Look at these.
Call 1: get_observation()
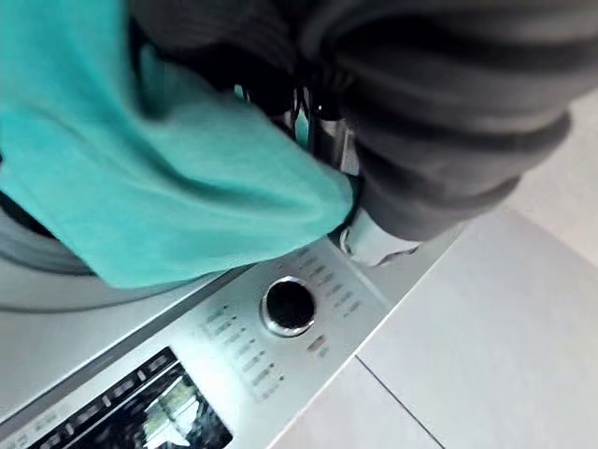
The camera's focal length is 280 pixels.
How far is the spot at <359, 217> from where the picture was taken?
8.6 centimeters
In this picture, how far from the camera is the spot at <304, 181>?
7.6 centimeters
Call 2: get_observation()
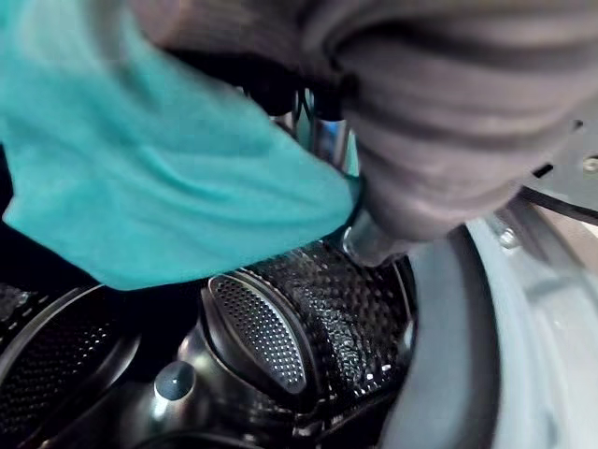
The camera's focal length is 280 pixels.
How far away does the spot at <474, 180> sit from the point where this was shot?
7.0 centimeters
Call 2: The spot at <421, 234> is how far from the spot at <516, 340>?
4.9 centimeters
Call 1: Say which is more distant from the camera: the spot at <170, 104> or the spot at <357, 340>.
The spot at <357, 340>
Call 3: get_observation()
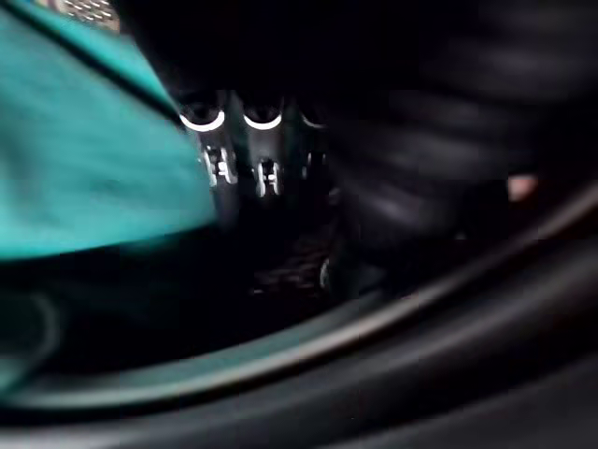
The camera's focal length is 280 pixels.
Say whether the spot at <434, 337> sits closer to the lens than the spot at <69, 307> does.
Yes
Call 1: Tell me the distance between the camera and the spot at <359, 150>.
6.5 centimeters
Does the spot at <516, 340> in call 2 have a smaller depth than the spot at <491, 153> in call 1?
No
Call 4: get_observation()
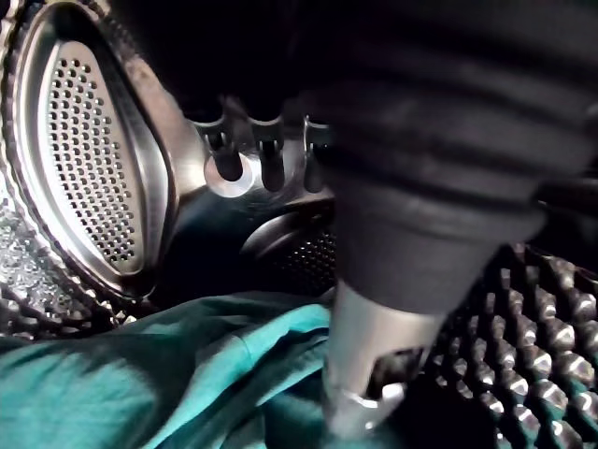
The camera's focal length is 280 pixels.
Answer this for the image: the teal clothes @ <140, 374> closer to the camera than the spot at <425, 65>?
No
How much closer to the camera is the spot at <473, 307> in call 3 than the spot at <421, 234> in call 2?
3.2 centimeters
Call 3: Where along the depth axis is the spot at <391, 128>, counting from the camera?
4.7 centimeters
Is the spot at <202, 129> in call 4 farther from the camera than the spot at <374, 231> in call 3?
Yes
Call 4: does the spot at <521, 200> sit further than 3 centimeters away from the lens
Yes
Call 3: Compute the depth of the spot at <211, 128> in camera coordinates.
7.7 centimeters
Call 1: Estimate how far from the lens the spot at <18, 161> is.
6.6 centimeters
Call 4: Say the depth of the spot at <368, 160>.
6.3 centimeters
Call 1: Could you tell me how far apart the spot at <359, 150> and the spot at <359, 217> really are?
2.6 centimeters
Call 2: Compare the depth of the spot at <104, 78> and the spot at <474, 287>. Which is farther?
The spot at <474, 287>
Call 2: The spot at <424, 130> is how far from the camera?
6.1 centimeters
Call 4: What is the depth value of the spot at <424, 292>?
7.2 centimeters
